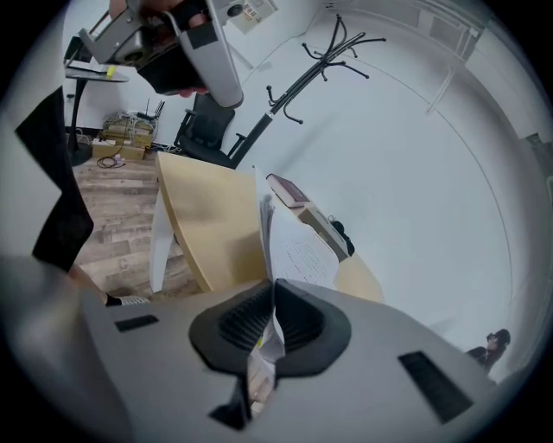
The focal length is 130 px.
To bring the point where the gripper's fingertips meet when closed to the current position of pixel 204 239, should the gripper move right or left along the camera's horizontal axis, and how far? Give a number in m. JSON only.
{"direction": "left", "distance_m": 0.090}

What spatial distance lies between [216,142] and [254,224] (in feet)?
5.249

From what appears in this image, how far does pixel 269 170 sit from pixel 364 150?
83.9 centimetres

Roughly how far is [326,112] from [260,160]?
2.480ft

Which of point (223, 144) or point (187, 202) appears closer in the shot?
point (187, 202)

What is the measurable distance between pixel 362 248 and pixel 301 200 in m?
0.738

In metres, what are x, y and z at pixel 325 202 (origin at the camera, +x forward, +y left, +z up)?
(1.008, -0.397, 0.125)

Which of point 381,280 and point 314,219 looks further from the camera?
point 381,280

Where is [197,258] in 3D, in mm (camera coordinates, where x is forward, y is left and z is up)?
(139, 94, -49)

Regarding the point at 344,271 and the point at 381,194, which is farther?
the point at 381,194

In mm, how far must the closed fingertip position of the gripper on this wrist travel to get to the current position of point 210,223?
133

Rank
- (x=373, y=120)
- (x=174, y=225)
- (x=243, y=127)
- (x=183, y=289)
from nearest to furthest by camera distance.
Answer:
(x=174, y=225) < (x=183, y=289) < (x=373, y=120) < (x=243, y=127)

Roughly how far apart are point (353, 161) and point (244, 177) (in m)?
0.884

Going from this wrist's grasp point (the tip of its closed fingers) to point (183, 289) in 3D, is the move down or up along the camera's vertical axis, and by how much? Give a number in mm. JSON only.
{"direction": "down", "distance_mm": 385}

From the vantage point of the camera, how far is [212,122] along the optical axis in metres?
1.196

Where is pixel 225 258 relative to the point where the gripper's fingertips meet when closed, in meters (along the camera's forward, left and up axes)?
(0.061, 0.061, -0.002)

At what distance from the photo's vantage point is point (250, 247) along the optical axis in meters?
0.214

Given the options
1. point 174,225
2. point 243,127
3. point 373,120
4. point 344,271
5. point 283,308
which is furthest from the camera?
point 243,127

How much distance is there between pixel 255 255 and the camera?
210mm

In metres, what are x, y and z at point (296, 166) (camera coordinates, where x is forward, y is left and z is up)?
(1.091, -0.183, 0.446)

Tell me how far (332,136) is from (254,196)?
0.974m

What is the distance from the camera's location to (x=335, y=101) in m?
0.852

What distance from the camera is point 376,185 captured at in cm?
81.0

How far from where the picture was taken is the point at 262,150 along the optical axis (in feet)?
4.050

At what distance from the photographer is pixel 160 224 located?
0.274 metres

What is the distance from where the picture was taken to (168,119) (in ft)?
3.453

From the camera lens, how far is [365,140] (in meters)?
0.804
